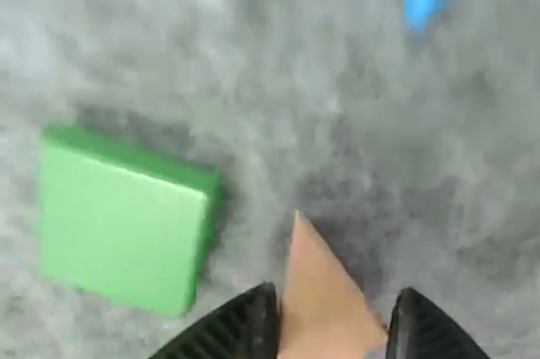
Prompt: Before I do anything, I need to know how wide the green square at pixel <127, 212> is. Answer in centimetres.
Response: 3.6 centimetres.

